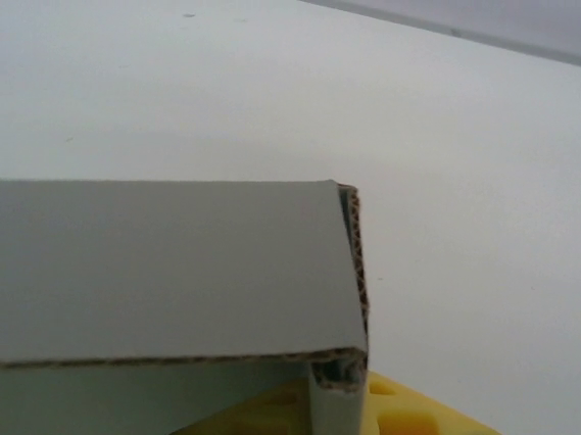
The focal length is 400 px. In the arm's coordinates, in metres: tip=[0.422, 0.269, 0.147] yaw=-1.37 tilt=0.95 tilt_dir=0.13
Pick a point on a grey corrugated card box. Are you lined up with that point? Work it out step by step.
Grey corrugated card box: pixel (161, 301)
Spot straight below the gripper: (333, 396)
Gap right in the image ≈ -0.027 m
Gap up in the image ≈ 0.006 m
Image right, in the arm's axes = (cos(yaw), sin(yaw)) = (cos(-1.37), sin(-1.37)) = (0.199, -0.980)
Image up, in the arm's axes = (-sin(yaw), cos(yaw)) = (0.980, 0.199)
Move = gap right · image right + gap up · image up = -0.027 · (0.199, -0.980) + 0.006 · (0.980, 0.199) = (0.001, 0.028) m
Target = tip + move = (0.422, 0.269) + (0.001, 0.028) = (0.423, 0.297) m
Length of the move = √(0.001² + 0.028²) = 0.028 m
Lined up (within 0.02 m)? 0.028 ≥ 0.02, so no
